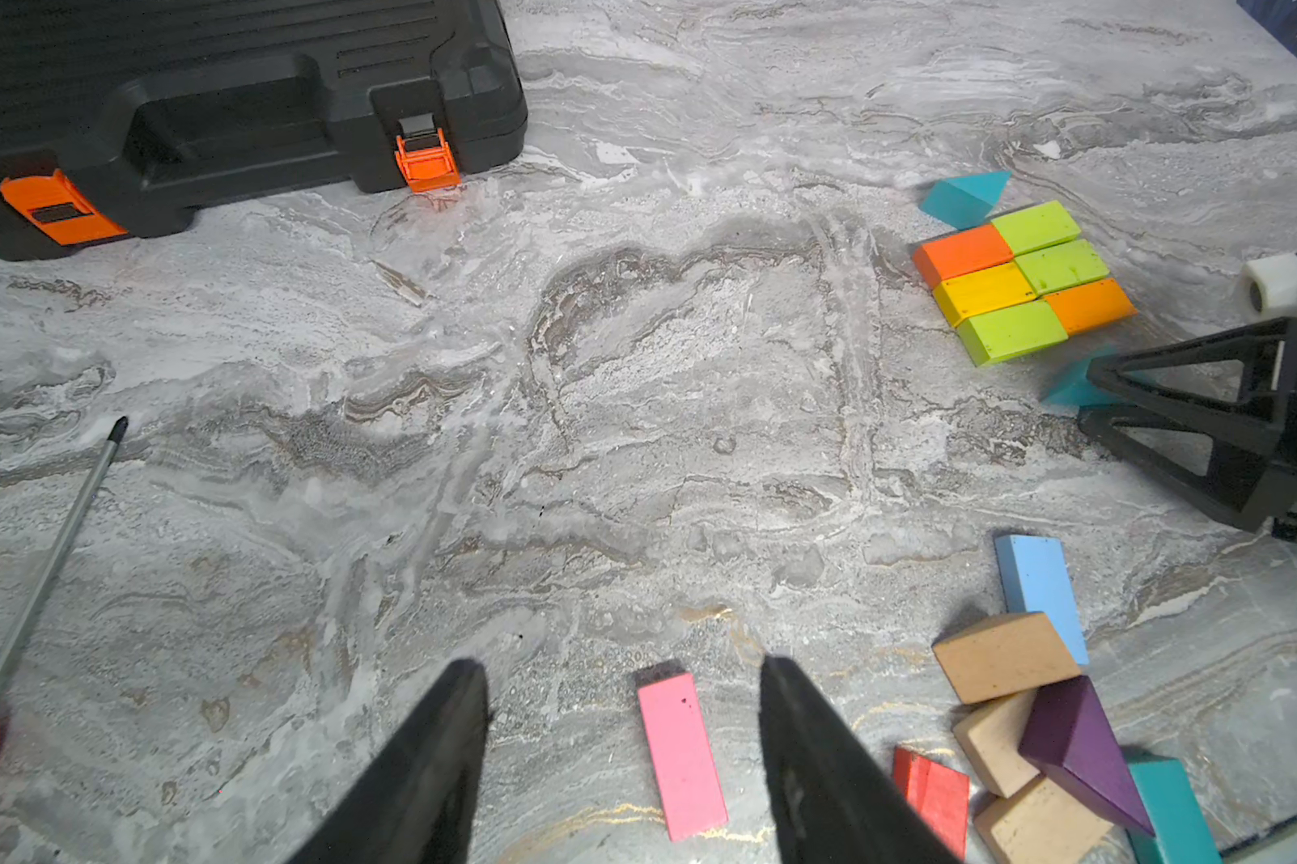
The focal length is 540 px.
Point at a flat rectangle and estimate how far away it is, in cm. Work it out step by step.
Pixel: (1017, 287)
Edges: (940, 307), (1024, 277)
Size in the image = √((1024 - 940)² + (307 - 277)²) = 89 px
Real size ≈ 6.4 cm
Depth = focal length · real size / size in the image = 540 · 6.4 / 89 = 38.8 cm
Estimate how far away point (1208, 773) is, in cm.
27.5
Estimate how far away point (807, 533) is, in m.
0.318
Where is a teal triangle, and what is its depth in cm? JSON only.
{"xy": [962, 197], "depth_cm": 39.4}
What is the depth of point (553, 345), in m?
0.362
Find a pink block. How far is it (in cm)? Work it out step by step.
Pixel: (679, 753)
Edges: (650, 757), (710, 742)
Size in the image = √((710 - 650)² + (757 - 742)²) = 62 px
Real size ≈ 3.0 cm
Depth = focal length · real size / size in the image = 540 · 3.0 / 62 = 26.1 cm
